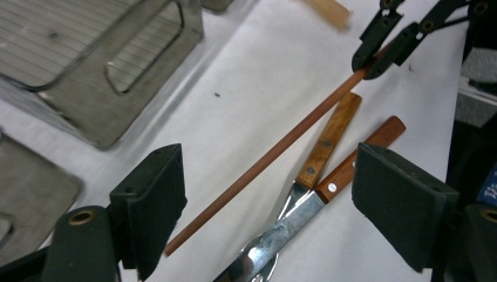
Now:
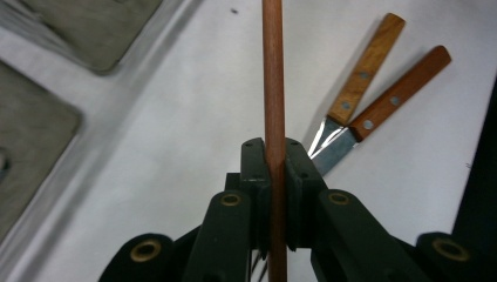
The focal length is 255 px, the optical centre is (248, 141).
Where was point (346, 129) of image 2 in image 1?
[313, 192]
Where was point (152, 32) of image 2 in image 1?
[149, 114]
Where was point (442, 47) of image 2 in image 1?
[395, 117]
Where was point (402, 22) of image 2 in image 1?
[359, 98]
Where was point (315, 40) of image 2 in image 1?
[286, 115]
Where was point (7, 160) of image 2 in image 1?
[12, 225]
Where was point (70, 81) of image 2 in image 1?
[78, 156]
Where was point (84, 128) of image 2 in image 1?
[83, 196]
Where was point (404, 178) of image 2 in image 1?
[374, 237]
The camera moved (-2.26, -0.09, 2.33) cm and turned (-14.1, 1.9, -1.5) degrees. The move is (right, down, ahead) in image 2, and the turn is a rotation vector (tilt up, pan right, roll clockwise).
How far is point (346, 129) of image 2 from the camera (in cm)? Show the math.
In image 1: (313, 192)
Lens distortion: small
With the camera's turn undone = (313, 192) rotated by (14.1, -1.9, 1.5) degrees = (302, 130)
Disparity in x = 302 - 346 = -44 px
Pixels from centre = 302 - 248 = 54 px
Depth = (focal length * move right - pixels from centre * move ahead) / disparity = (255 * (-2.26) - 54 * 2.33) / (-44) = (-576.3 - 125.82) / (-44) = -702.12 / (-44) = 16.0 cm
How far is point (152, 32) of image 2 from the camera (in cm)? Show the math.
In image 1: (149, 114)
Lens distortion: small
With the camera's turn undone = (149, 114) rotated by (14.1, -1.9, 1.5) degrees = (134, 44)
Disparity in x = 134 - 152 = -18 px
Pixels from centre = 134 - 248 = -114 px
Depth = (focal length * move right - pixels from centre * move ahead) / disparity = (255 * (-2.26) - (-114) * 2.33) / (-18) = (-576.3 - (-265.62)) / (-18) = -310.68 / (-18) = 17.3 cm
